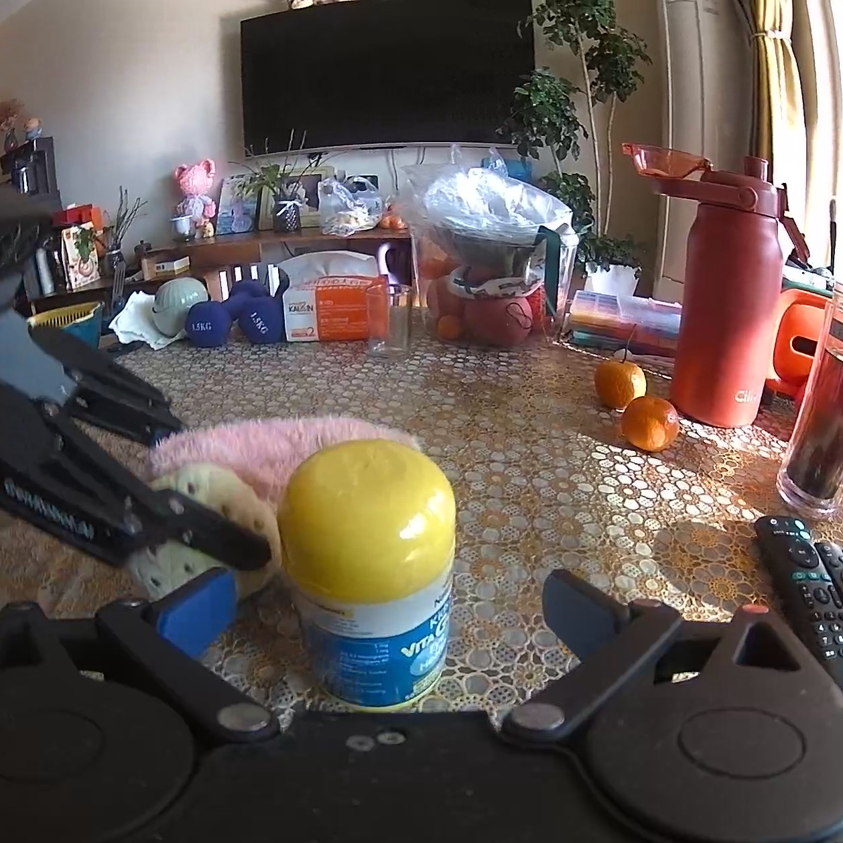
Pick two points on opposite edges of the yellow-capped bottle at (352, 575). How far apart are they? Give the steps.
Real span: about 5.4 cm
Edges: (287, 575), (451, 575)
Apparent span = 451 - 287 = 164 px
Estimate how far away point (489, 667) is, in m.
0.216
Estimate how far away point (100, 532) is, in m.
0.129
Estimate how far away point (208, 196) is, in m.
1.921
